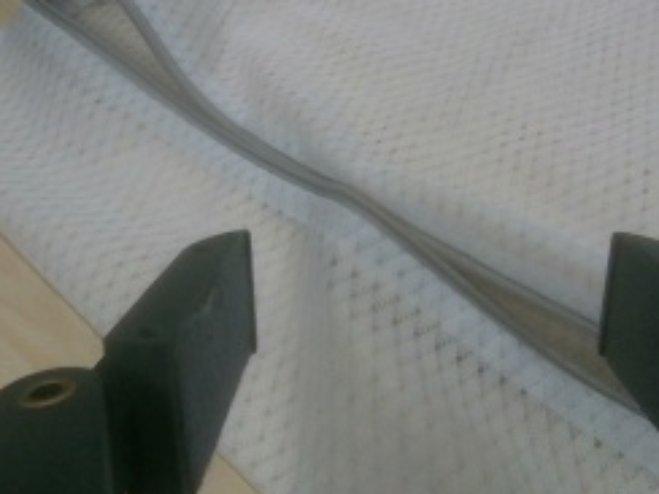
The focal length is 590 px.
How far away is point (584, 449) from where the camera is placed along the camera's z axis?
0.479ft

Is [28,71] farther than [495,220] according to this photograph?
Yes

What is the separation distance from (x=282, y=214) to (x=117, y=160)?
0.231 feet

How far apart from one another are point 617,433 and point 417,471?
0.052 meters

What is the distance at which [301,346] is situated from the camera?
0.580ft

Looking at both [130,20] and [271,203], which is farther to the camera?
[130,20]

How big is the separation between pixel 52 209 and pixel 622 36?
23.8cm

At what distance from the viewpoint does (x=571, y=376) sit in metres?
0.154

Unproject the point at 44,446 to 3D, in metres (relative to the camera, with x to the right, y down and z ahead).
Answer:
(-0.027, 0.019, 0.058)

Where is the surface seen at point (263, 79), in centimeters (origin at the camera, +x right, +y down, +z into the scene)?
(-2.7, -6.9, 24.2)

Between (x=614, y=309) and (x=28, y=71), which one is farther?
(x=28, y=71)

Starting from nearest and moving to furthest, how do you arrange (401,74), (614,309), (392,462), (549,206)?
(614,309) < (392,462) < (549,206) < (401,74)

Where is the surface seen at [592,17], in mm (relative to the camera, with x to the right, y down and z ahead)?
(117, -102, 248)

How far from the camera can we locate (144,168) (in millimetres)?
222

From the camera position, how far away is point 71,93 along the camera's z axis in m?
0.249

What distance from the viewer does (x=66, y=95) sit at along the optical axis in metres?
0.248

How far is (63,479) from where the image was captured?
54 mm

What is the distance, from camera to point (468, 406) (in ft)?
0.520

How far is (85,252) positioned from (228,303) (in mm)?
134

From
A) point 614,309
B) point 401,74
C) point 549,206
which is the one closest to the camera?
point 614,309

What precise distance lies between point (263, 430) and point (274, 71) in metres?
0.146

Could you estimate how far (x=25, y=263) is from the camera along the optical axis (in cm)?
20.5

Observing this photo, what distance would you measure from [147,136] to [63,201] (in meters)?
0.039
